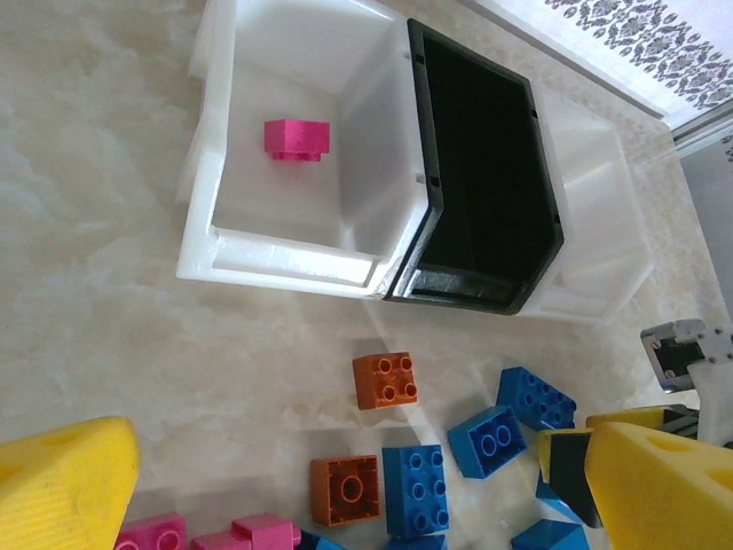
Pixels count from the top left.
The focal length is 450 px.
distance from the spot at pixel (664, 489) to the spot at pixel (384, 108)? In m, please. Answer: roughly 0.262 m
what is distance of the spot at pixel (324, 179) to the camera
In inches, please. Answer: Looks like 12.5 in.
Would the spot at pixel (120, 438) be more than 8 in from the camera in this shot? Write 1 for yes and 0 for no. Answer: 0
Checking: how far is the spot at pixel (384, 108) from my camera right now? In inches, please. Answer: Somewhere near 11.4 in.
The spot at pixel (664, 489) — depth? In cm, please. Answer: 7.2 cm, roughly.
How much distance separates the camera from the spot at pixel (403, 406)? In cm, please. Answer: Around 29.6 cm.
